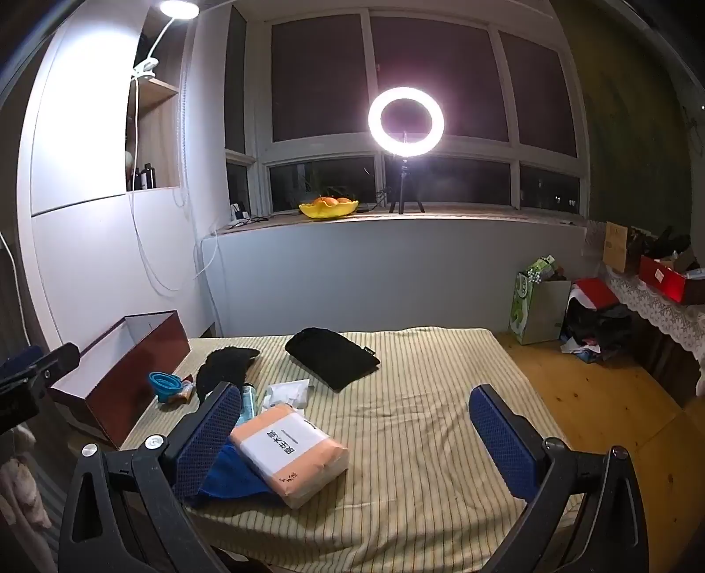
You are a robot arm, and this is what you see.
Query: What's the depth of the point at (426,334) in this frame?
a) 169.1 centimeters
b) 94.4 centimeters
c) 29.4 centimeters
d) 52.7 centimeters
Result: d
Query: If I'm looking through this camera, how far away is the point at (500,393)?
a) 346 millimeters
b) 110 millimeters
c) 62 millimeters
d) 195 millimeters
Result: a
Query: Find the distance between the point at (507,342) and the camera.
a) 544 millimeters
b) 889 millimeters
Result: b
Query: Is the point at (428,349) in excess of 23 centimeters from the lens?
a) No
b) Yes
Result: b
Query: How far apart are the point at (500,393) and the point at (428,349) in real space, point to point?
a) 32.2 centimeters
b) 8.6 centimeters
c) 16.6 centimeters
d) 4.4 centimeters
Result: c
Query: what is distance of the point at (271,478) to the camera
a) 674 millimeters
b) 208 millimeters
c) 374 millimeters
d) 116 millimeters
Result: b
